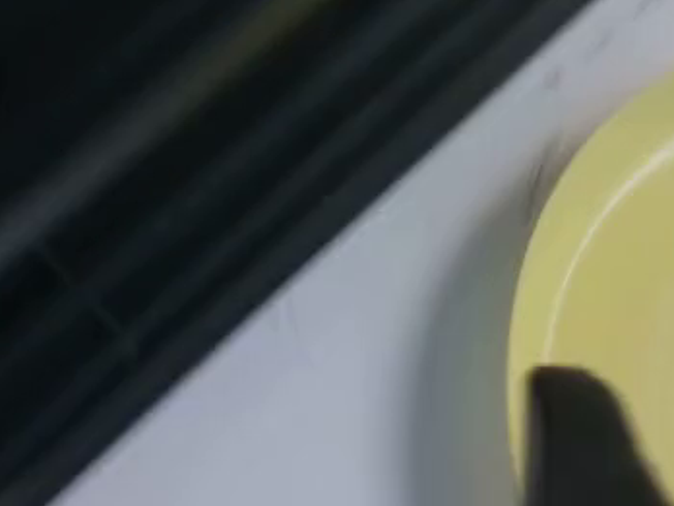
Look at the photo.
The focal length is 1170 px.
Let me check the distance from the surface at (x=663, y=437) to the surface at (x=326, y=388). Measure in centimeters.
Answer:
7.8 cm
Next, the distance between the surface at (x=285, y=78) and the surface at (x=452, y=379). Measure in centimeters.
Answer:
8.1 cm
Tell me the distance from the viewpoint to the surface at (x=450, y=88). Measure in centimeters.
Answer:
29.4 cm
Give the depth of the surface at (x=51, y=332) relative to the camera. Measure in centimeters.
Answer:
25.4 cm
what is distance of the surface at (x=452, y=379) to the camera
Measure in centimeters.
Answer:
27.7 cm
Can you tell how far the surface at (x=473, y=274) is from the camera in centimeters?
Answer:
28.6 cm
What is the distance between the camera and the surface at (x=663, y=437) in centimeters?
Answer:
27.3 cm
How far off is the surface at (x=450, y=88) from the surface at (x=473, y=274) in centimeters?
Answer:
4.8 cm
